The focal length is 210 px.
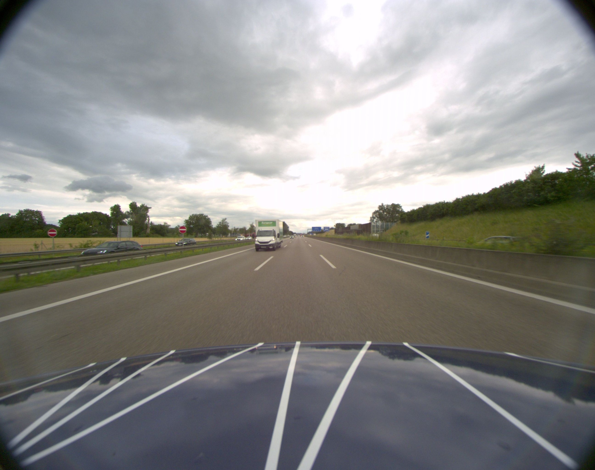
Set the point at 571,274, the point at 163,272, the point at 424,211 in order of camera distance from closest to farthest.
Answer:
1. the point at 571,274
2. the point at 163,272
3. the point at 424,211

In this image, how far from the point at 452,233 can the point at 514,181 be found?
47.8ft

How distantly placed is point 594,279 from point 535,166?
51.8 metres

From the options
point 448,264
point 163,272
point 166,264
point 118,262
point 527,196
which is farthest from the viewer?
point 527,196

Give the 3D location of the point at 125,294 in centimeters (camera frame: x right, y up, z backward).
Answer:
(-528, -174, -639)

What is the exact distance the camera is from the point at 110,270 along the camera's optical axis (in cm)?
1021

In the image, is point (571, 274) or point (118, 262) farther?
point (118, 262)

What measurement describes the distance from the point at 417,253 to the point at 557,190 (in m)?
44.4

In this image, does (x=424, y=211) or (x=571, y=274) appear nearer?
(x=571, y=274)

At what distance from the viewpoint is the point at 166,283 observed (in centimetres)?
774

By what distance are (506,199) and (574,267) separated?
52.3m

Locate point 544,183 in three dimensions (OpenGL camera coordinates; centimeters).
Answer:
(4202, 929, -3570)

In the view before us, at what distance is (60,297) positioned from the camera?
6.20 metres

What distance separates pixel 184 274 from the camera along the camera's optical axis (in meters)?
9.44

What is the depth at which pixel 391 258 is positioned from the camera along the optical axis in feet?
43.3

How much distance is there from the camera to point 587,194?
99.8ft

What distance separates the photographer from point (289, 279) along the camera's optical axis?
785 centimetres

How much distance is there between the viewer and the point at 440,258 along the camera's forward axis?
8705mm

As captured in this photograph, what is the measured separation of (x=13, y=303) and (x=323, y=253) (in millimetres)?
15820

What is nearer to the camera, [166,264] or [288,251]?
[166,264]

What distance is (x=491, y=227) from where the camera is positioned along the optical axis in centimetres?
3825

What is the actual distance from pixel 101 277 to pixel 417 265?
14.5m

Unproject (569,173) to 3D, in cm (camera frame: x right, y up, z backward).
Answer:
(4173, 983, -3223)
